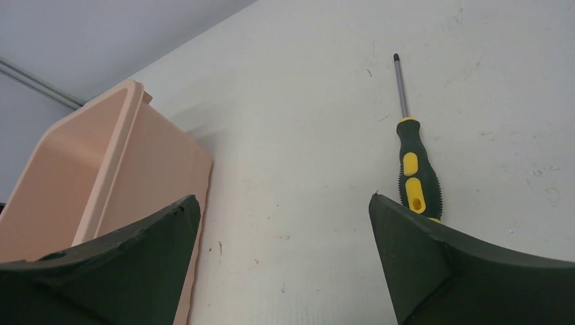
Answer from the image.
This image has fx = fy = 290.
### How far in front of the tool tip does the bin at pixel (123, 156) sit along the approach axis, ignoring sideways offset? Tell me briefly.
9.5cm.

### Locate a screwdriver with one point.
(416, 177)

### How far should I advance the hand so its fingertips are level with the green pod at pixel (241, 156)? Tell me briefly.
I don't see any green pod in this image.

